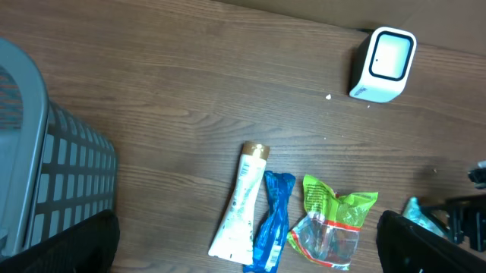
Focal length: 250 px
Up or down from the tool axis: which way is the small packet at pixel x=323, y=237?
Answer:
Down.
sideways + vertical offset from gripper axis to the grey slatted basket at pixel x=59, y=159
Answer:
0.187 m to the left; 0.057 m down.
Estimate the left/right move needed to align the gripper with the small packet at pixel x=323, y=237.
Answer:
0.135 m to the right.
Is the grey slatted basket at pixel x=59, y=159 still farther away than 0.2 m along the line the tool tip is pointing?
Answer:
Nope.
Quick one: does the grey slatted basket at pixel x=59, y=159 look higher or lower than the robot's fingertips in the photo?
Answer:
Higher.
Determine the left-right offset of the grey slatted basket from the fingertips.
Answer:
0.187 m to the left.
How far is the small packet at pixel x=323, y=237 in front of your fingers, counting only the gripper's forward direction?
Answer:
Approximately 0.231 m.
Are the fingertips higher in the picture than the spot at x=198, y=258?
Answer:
Yep.
